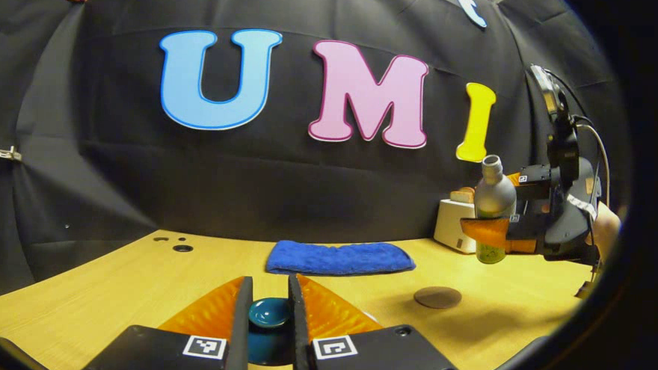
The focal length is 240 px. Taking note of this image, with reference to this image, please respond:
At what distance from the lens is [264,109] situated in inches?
21.85

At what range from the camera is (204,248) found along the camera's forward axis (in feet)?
1.793

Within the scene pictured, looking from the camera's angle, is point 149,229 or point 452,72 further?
point 452,72

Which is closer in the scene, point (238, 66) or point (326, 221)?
point (238, 66)

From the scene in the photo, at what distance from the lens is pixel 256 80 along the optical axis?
529mm

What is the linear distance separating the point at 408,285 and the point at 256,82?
2.089 feet

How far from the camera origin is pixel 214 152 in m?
0.549

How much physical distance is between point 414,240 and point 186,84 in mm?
878

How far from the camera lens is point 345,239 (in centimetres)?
70.3

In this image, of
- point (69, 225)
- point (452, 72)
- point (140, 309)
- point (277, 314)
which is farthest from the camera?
point (452, 72)

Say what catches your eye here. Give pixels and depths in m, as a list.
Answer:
- table (108,297): 0.204 m

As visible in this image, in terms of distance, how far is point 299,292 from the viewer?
11.2 centimetres

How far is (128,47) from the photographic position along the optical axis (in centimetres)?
38.7

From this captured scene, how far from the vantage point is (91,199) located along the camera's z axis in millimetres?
422

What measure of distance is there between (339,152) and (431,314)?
486 mm

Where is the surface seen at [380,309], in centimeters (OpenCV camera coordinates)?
(10.0, 23.3, 34.6)

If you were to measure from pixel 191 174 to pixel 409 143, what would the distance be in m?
0.617

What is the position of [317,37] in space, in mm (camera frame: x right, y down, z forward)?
(-5, -461, 549)
